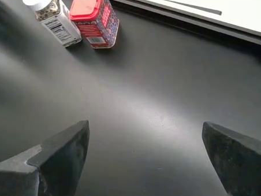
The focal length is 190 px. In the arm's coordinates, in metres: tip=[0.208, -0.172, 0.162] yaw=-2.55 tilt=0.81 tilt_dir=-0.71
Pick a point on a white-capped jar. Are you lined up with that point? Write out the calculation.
White-capped jar: at (49, 12)
Where the gripper would land if it went straight down: (169, 157)
Error right in the picture ≈ -0.165 m
Error up in the picture ≈ 0.216 m
Picture right, in the arm's axes = (cos(yaw), sin(yaw)) = (cos(-2.55), sin(-2.55)) = (-0.830, -0.558)
Picture up, in the arm's axes = (-sin(yaw), cos(yaw)) = (0.558, -0.830)
Move = error right × picture right + error up × picture up = -0.165 × (-0.830, -0.558) + 0.216 × (0.558, -0.830) = (0.257, -0.087) m
Target = tip + move = (0.208, -0.172) + (0.257, -0.087) = (0.465, -0.259) m
Distance to move = √(0.257² + (-0.087)²) = 0.271 m
Lined up (within 0.02 m)? 0.271 ≥ 0.02, so no
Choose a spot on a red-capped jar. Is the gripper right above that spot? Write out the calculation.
Red-capped jar: at (91, 17)
Where the gripper would land if it went straight down: (169, 157)
Error right in the picture ≈ -0.091 m
Error up in the picture ≈ 0.190 m
Picture right, in the arm's axes = (cos(yaw), sin(yaw)) = (cos(-2.55), sin(-2.55)) = (-0.830, -0.558)
Picture up, in the arm's axes = (-sin(yaw), cos(yaw)) = (0.558, -0.830)
Move = error right × picture right + error up × picture up = -0.091 × (-0.830, -0.558) + 0.190 × (0.558, -0.830) = (0.182, -0.107) m
Target = tip + move = (0.208, -0.172) + (0.182, -0.107) = (0.390, -0.279) m
Distance to move = √(0.182² + (-0.107)²) = 0.211 m
Lined up (within 0.02 m)? 0.211 ≥ 0.02, so no
